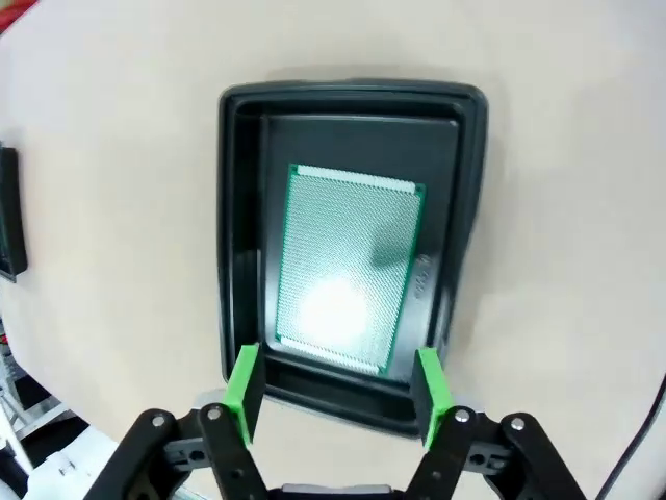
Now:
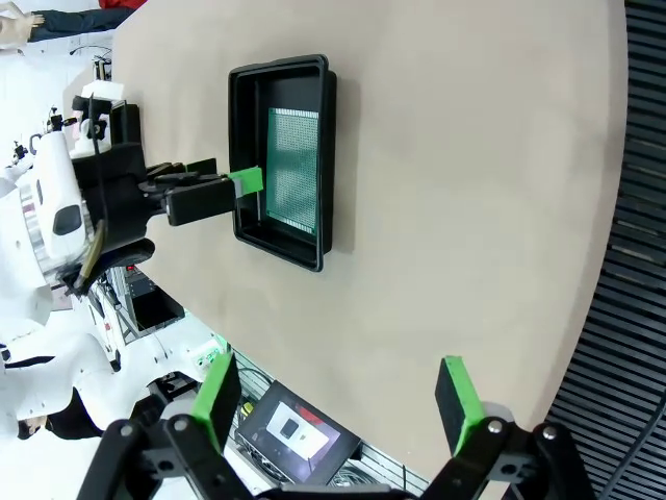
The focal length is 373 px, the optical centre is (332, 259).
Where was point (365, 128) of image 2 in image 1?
[509, 218]
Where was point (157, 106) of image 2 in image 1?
[47, 152]
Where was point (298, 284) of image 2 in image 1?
[339, 436]
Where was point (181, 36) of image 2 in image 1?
[96, 40]
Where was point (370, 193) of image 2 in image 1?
[505, 314]
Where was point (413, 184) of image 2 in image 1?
[576, 301]
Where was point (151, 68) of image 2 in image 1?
[39, 93]
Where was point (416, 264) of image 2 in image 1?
[561, 398]
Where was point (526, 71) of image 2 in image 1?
out of view
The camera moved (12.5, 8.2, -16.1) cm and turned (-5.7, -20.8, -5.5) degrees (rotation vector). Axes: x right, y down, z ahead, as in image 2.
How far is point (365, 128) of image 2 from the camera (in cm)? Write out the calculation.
Same point in image 1: (509, 218)
Lens distortion: too large to triangulate
Depth by eye ≈ 29.4 cm
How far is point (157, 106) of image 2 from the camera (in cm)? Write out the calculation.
Same point in image 1: (47, 152)
Lens distortion: too large to triangulate
Depth by eye ≈ 55.0 cm
